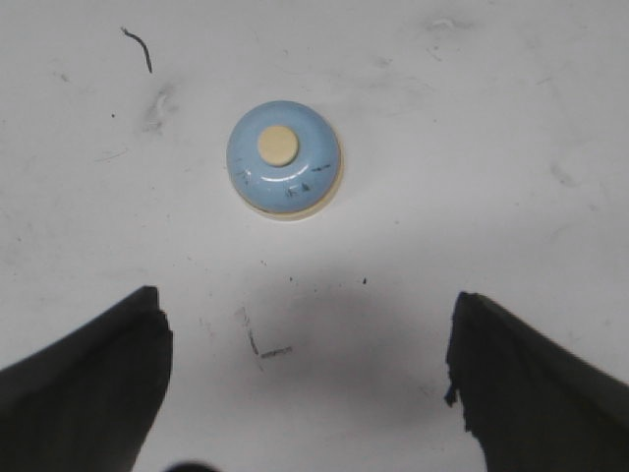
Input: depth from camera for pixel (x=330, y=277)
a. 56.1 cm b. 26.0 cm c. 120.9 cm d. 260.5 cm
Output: b.
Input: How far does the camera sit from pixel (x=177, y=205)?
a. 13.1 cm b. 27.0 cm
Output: b.
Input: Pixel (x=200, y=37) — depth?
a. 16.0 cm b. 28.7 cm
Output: b.
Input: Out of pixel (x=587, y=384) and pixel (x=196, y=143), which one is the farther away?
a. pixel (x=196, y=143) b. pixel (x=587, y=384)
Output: a.
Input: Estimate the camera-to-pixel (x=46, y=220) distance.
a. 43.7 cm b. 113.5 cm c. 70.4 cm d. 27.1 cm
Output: d.
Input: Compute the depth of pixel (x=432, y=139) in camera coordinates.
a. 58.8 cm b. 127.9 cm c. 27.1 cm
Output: c.
